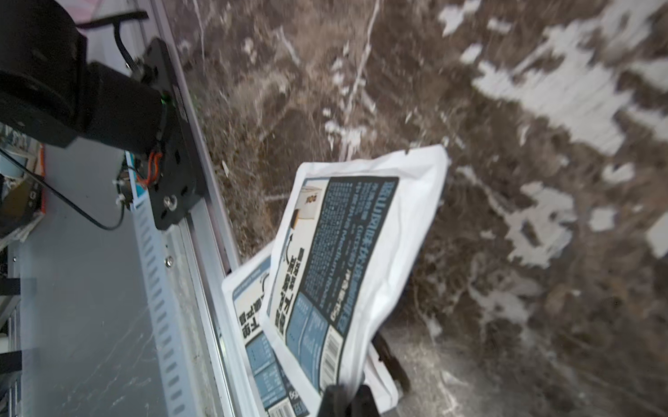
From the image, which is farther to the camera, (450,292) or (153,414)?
(153,414)

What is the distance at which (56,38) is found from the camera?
22.4cm

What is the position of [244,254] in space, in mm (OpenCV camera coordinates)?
(-69, 34, 233)

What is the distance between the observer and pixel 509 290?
5.19 inches

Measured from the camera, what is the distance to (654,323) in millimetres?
104

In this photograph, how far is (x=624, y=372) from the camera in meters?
0.106

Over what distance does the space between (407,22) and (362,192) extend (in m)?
0.128

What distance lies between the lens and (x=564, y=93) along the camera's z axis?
0.133 m

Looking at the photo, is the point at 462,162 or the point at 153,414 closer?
the point at 462,162

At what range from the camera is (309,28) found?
9.03 inches

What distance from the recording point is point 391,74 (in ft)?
0.605

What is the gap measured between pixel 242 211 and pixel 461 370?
18.2 cm

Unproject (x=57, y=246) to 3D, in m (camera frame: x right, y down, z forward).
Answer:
(-0.403, 0.054, 0.454)

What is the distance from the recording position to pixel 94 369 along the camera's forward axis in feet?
1.114

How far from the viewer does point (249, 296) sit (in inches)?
8.33

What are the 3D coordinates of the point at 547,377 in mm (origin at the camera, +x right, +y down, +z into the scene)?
(90, 66, 119)

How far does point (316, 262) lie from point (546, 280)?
9.9 centimetres

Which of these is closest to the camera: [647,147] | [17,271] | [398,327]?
[647,147]

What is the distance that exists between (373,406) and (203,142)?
0.266 metres

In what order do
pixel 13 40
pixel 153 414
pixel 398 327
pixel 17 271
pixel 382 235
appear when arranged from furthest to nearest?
1. pixel 17 271
2. pixel 153 414
3. pixel 13 40
4. pixel 398 327
5. pixel 382 235

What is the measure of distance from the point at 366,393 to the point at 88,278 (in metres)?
0.432

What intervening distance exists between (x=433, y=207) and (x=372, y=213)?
2.0 cm

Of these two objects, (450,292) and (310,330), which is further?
(450,292)
